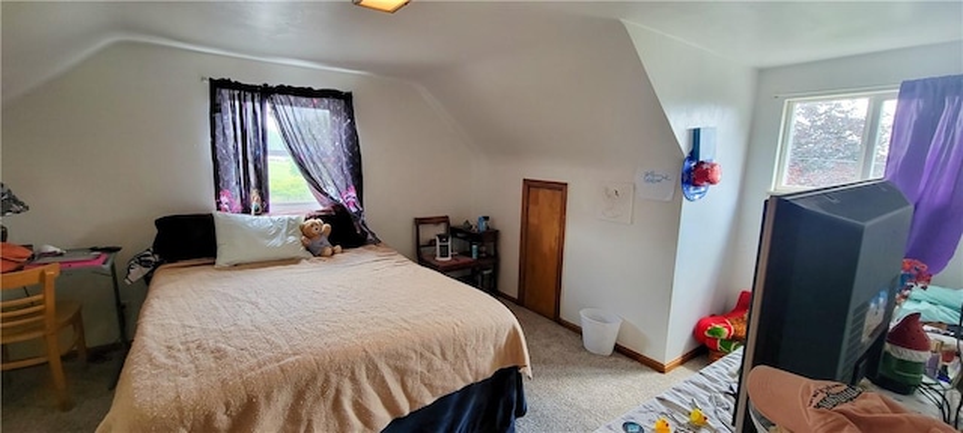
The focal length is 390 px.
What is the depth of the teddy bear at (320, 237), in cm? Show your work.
Edge pixels: (303, 245), (340, 245)
Physical span ≈ 28.4 cm
Span in the image = 340 − 303 = 37 px
Distance = focal length × physical span ÷ span in the image = 390 × 28.4 ÷ 37 = 299.4 cm
